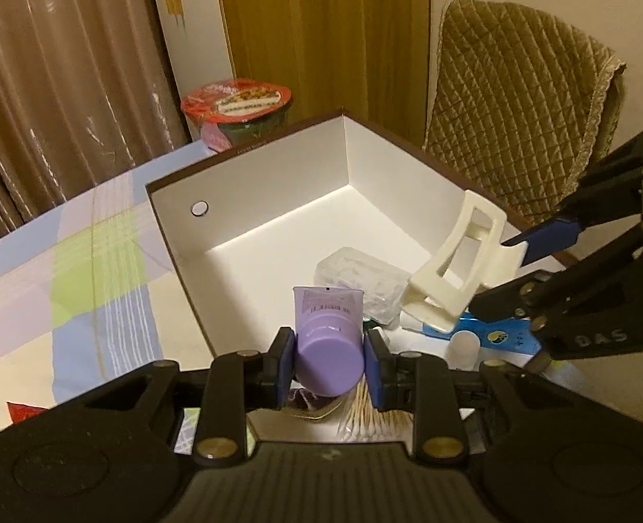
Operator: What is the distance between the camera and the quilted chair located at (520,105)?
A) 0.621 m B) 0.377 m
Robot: A
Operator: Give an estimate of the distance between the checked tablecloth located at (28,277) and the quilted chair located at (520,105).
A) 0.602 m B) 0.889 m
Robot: B
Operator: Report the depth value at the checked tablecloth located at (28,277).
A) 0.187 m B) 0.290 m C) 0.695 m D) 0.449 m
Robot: D
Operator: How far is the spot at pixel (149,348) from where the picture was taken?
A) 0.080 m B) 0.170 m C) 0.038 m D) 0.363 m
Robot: D
